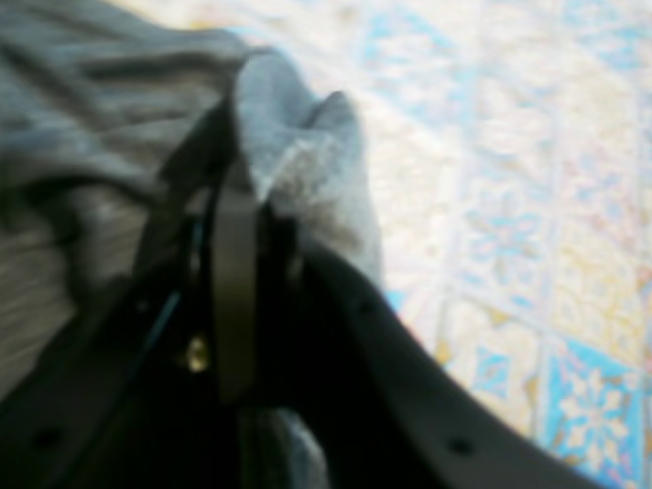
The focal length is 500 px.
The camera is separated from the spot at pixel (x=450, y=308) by 27.6 centimeters.
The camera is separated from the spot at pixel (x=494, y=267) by 30.3 centimeters.
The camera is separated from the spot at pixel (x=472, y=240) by 29.9 centimeters.
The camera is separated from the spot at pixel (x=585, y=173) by 38.3 centimeters.
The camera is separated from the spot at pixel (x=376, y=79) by 29.0 centimeters.
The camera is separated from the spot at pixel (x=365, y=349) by 7.3 centimeters.
